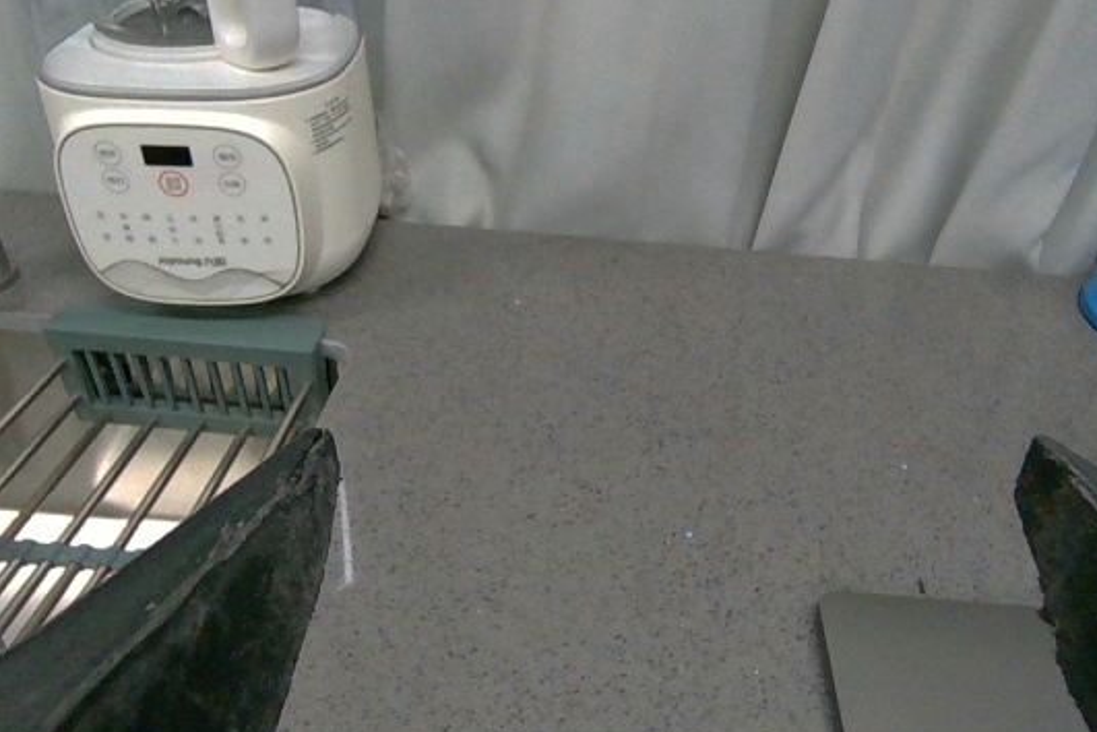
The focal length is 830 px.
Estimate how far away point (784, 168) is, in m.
0.678
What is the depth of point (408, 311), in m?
0.612
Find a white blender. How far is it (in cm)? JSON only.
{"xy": [211, 110], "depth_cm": 50.0}
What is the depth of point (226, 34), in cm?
51.7
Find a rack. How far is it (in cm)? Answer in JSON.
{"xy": [87, 470], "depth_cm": 56.4}
